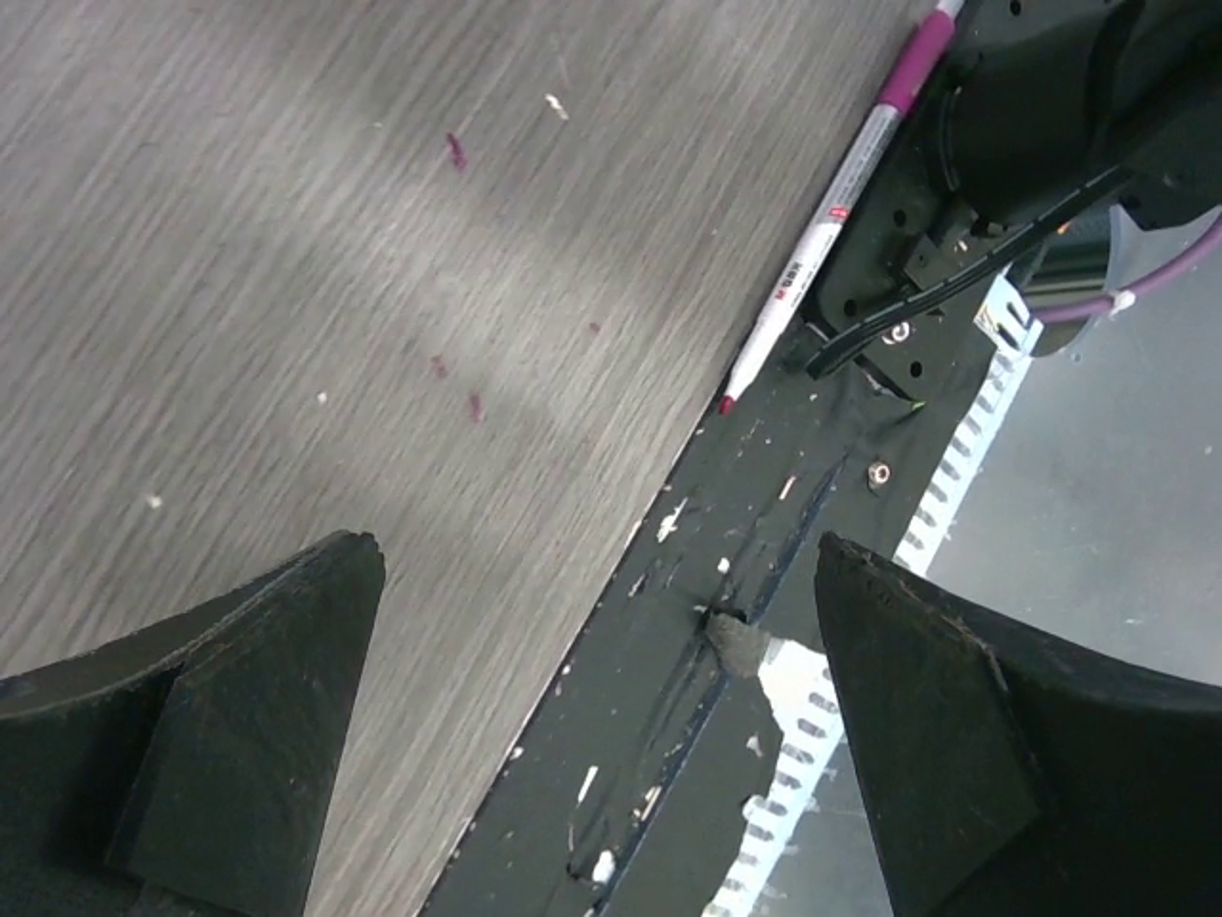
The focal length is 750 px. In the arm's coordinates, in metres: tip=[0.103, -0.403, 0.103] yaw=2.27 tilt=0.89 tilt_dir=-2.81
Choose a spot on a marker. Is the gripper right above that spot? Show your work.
Marker: pixel (936, 33)
Where the gripper would land: (481, 504)
Gap right in the picture ≈ 0.169 m
Gap up in the picture ≈ 0.167 m
Picture right, in the arm's axes = (cos(yaw), sin(yaw)) = (cos(2.27), sin(2.27)) = (-0.644, 0.765)
Picture up, in the arm's axes = (-sin(yaw), cos(yaw)) = (-0.765, -0.644)
Move = gap right × picture right + gap up × picture up = 0.169 × (-0.644, 0.765) + 0.167 × (-0.765, -0.644) = (-0.237, 0.022) m
Goal = tip + move = (0.103, -0.403) + (-0.237, 0.022) = (-0.134, -0.381) m
Length of the move = √((-0.237)² + 0.022²) = 0.238 m
Lined up (within 0.02 m)? 0.238 ≥ 0.02, so no
